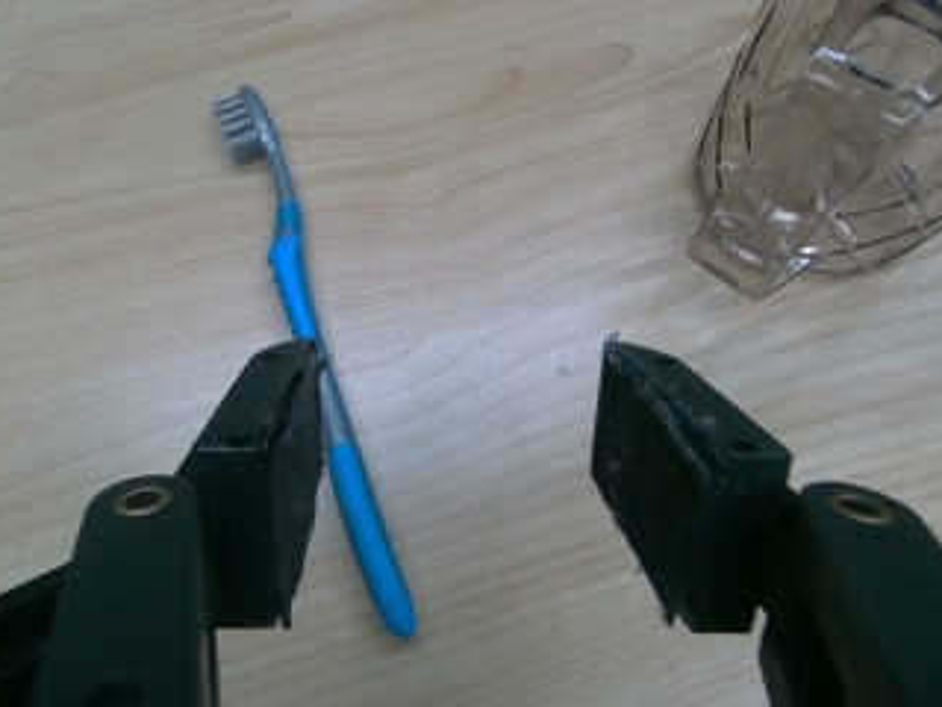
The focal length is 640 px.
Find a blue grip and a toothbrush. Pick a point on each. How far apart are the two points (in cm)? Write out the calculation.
Blue grip: at (357, 499), depth ≈ 16.1 cm
Toothbrush: at (248, 128), depth ≈ 21.4 cm
Gap in the image plane ≈ 11.9 cm
Depth gap = 21.4 - 16.1 = 5.3 cm
Straight-line distance = √(gap in the image plane² + depth gap²) = √(11.9² + 5.3²) = 13.0 cm
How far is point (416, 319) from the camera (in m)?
0.191
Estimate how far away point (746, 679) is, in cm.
14.7
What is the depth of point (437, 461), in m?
0.172
